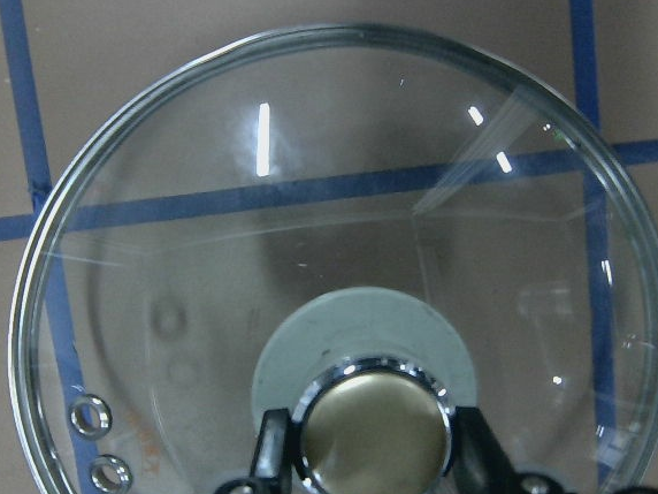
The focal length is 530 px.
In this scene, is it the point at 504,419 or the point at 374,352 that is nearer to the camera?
the point at 374,352

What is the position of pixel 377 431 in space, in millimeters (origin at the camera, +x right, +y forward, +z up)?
(13, 142, -49)

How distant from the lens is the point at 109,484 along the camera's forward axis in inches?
9.30

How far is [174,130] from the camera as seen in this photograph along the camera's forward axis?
0.218 m

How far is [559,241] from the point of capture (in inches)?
9.01

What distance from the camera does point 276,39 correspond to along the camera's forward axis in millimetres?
198

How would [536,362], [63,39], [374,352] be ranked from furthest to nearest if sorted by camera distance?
1. [536,362]
2. [63,39]
3. [374,352]

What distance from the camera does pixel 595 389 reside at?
238mm

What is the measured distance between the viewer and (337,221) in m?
0.228

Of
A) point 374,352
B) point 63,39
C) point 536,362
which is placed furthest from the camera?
point 536,362

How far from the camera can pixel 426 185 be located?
0.226 metres

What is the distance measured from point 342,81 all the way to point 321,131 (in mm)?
22

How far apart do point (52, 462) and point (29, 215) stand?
0.329 feet

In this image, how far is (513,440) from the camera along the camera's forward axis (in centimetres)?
23.9

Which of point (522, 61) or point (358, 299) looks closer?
point (358, 299)

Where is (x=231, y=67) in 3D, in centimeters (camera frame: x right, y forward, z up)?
(-3.7, 20.5, 6.9)

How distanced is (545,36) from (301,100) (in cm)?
10.5

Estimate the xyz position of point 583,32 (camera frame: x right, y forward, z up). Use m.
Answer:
(0.106, 0.221, 0.089)

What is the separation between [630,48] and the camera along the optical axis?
22.3cm

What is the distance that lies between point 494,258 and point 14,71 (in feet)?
0.706

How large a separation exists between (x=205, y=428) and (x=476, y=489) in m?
0.141

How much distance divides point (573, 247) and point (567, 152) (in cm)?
4.1

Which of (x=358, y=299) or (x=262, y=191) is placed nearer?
(x=358, y=299)
